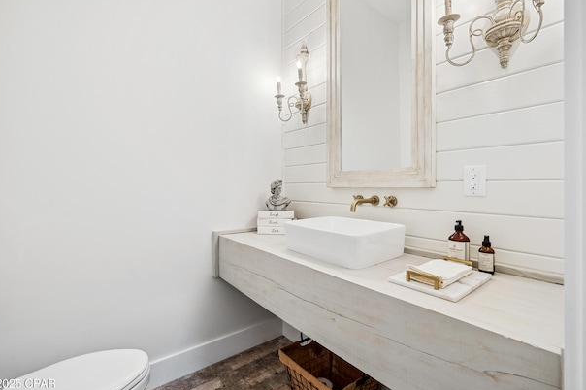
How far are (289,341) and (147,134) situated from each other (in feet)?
5.62

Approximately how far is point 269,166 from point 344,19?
1056mm

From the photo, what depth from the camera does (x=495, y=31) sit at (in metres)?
0.99

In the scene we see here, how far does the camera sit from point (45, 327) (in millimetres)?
1329

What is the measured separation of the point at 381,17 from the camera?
1.50 metres

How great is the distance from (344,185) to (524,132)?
86cm

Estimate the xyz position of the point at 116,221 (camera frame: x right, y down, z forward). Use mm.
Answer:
(-937, 142, 1502)

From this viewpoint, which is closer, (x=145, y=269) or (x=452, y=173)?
(x=452, y=173)

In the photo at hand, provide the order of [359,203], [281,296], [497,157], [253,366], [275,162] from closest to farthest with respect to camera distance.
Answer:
[497,157]
[281,296]
[359,203]
[253,366]
[275,162]

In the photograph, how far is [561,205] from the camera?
925 millimetres

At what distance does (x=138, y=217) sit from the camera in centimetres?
157

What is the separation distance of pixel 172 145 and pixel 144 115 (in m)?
0.21

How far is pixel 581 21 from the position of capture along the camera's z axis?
29 cm

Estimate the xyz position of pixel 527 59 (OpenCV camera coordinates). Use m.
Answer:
(0.82, -0.47, 0.97)

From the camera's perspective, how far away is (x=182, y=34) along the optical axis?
171 cm

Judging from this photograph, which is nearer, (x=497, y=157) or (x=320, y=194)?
(x=497, y=157)

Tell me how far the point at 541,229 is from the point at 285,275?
3.13 ft

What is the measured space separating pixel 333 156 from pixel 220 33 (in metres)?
1.11

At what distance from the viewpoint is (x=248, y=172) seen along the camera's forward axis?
6.51 ft

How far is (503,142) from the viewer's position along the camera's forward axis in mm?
1028

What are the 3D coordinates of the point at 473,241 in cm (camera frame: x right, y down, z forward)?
(72, 18, 111)

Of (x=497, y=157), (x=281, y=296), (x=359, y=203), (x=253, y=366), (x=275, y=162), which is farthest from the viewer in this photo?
(x=275, y=162)

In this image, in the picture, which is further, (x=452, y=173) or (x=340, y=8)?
(x=340, y=8)
